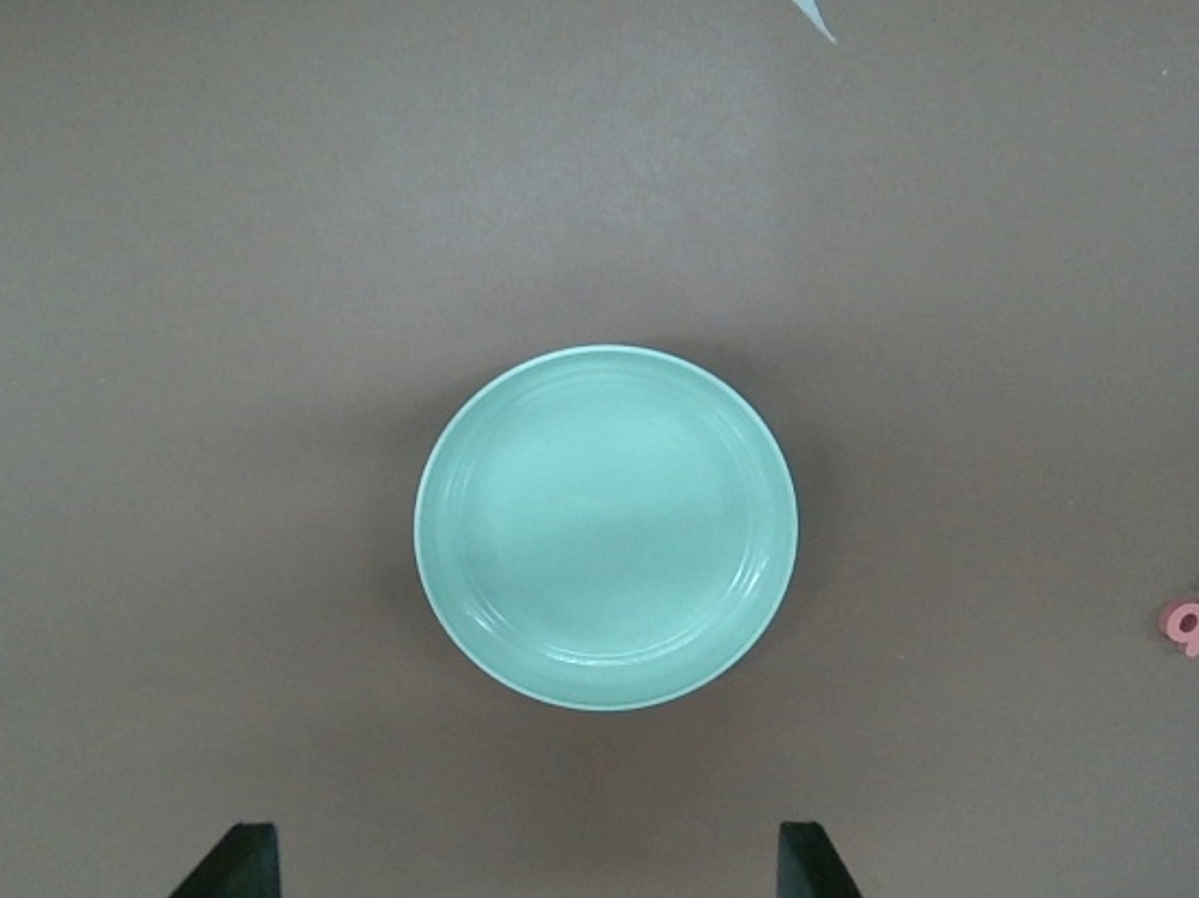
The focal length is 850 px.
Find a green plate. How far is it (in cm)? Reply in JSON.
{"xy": [604, 522], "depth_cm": 45.4}
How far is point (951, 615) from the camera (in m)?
0.479
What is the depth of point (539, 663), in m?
0.467
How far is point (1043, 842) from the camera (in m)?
0.522
